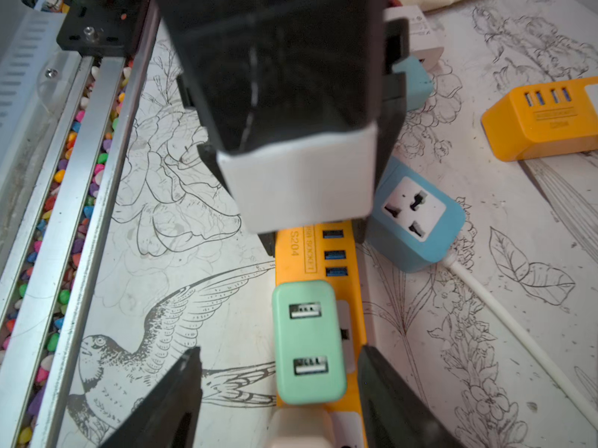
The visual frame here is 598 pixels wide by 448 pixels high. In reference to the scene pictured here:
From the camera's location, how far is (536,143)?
0.695ft

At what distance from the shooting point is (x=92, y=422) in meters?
0.140

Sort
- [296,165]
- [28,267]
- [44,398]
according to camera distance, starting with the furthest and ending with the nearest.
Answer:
1. [28,267]
2. [44,398]
3. [296,165]

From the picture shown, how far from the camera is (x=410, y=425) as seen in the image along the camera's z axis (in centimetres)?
6.5

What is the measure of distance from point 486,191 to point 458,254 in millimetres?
65

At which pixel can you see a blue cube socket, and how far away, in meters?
(416, 213), 0.172 meters

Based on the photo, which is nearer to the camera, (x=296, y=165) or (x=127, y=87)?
(x=296, y=165)

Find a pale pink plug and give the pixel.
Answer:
(300, 430)

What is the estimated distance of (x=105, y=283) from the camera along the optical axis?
16.6 centimetres

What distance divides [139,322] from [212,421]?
0.074 meters

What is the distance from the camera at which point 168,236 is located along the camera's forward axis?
0.595ft

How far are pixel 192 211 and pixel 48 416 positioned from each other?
14.1 cm

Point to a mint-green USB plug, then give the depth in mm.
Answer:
(306,340), 97 mm

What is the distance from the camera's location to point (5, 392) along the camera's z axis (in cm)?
13.9

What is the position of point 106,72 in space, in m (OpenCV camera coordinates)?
(-0.186, -0.136, 0.227)

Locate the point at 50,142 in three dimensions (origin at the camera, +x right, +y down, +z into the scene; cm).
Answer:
(-20.9, -6.4, 19.4)

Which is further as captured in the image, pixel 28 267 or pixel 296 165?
pixel 28 267

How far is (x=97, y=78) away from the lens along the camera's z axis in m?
0.223

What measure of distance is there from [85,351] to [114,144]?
0.490 ft

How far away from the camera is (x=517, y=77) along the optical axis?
0.279 meters
